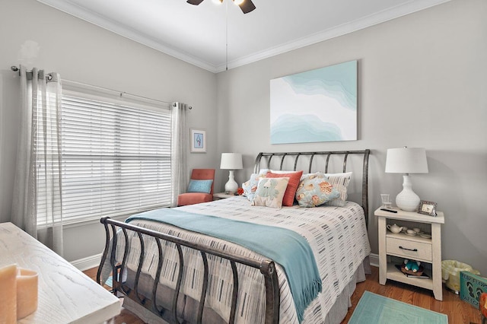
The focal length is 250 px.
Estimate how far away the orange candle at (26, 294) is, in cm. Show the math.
Edges: (22, 268), (22, 318)
Real size: about 13.3 cm
Size in pixels = 318 - 268 = 50 px
Depth = focal length * real size / size in pixels = 250 * 13.3 / 50 = 66.5 cm
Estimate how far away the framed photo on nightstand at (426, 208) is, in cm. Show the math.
Edges: (418, 208), (436, 208)
Real size: about 17.5 cm
Size in pixels = 436 - 418 = 18 px
Depth = focal length * real size / size in pixels = 250 * 17.5 / 18 = 243.1 cm
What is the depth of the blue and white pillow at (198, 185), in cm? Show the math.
Edges: (188, 185), (211, 186)
Real size: about 35.7 cm
Size in pixels = sqrt((211 - 188)^2 + (186 - 185)^2) = 23 px
Depth = focal length * real size / size in pixels = 250 * 35.7 / 23 = 388.0 cm
